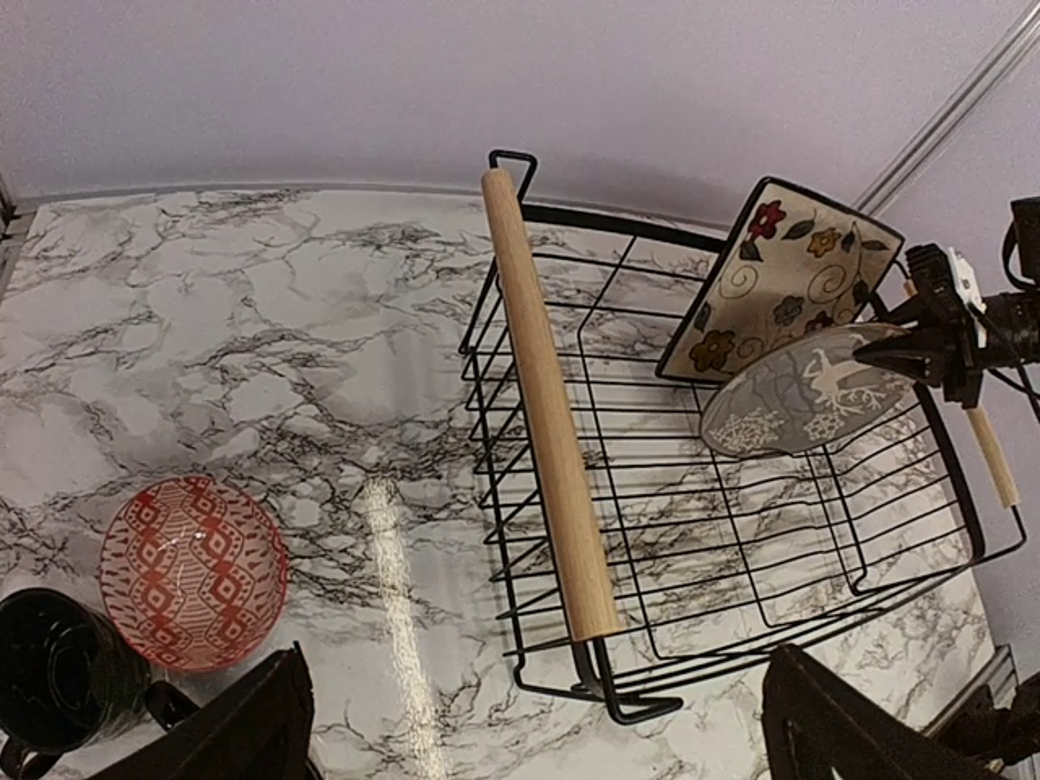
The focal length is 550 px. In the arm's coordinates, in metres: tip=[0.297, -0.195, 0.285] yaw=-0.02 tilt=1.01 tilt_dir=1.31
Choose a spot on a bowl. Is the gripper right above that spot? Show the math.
Bowl: pixel (194, 572)
Going straight down, the gripper lands at: (390, 690)
Offset right in the image ≈ -0.138 m
Offset up in the image ≈ 0.059 m
Image right, in the arm's axes = (cos(yaw), sin(yaw)) = (cos(-0.02), sin(-0.02)) = (1.000, -0.020)
Image up, in the arm's axes = (-sin(yaw), cos(yaw)) = (0.020, 1.000)
Move = offset right · image right + offset up · image up = -0.138 · (1.000, -0.020) + 0.059 · (0.020, 1.000) = (-0.137, 0.062) m
New position = tip + move = (0.297, -0.195) + (-0.137, 0.062) = (0.160, -0.133) m
Length of the move = √((-0.137)² + 0.062²) = 0.150 m
Lined up (within 0.02 m)? 0.150 ≥ 0.02, so no
